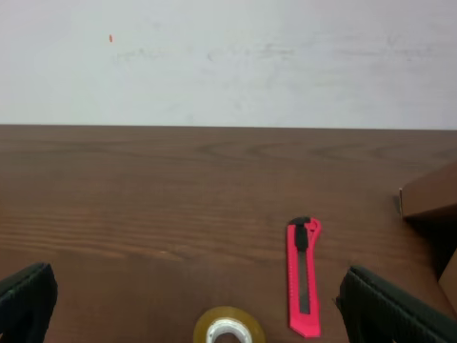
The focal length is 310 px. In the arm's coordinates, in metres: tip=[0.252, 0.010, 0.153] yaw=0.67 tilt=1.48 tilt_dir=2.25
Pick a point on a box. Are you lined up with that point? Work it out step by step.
Box: at (444, 205)
Where the gripper would land if it went straight down: below the image
Error right in the image ≈ 0.228 m
Error up in the image ≈ 0.162 m
Image right, in the arm's axes = (cos(yaw), sin(yaw)) = (cos(0.67), sin(0.67)) = (0.784, 0.621)
Image up, in the arm's axes = (-sin(yaw), cos(yaw)) = (-0.621, 0.784)
Move = error right × image right + error up × image up = 0.228 × (0.784, 0.621) + 0.162 × (-0.621, 0.784) = (0.078, 0.269) m
New position = tip + move = (0.252, 0.010) + (0.078, 0.269) = (0.330, 0.279) m
Length of the move = √(0.078² + 0.269²) = 0.280 m
Lined up (within 0.02 m)? 0.280 ≥ 0.02, so no
